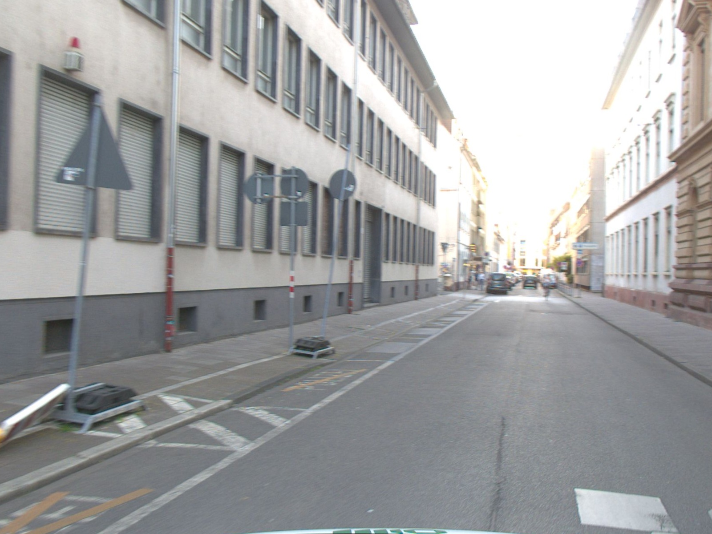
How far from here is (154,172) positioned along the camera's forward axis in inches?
476

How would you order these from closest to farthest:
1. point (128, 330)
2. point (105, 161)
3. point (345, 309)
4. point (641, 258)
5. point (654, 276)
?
1. point (105, 161)
2. point (128, 330)
3. point (345, 309)
4. point (654, 276)
5. point (641, 258)

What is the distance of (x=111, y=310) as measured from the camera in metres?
10.8

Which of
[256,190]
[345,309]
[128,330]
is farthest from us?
[345,309]

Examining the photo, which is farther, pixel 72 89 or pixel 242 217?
pixel 242 217

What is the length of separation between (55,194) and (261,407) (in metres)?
4.19

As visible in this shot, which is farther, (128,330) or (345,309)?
(345,309)

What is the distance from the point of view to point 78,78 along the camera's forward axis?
32.0ft

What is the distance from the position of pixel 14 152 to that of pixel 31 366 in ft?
8.33

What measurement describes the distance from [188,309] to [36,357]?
4603 mm

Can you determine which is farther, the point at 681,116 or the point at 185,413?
the point at 681,116

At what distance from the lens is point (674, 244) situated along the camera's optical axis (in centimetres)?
2867

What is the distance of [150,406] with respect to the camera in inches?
307

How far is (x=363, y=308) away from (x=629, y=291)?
21958 millimetres

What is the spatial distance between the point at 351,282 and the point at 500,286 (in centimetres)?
3995

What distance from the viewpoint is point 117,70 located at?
10731 mm

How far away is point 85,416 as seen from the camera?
682cm

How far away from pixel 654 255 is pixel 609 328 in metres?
13.7

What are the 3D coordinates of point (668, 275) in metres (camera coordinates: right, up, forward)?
(13.06, -0.34, 30.16)

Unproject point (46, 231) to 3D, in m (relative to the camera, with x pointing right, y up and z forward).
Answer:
(-4.01, 0.43, 9.27)

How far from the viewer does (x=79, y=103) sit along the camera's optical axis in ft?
33.2

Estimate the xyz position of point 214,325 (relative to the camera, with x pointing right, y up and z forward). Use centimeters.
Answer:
(-280, -110, 1422)

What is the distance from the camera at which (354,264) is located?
25347 mm
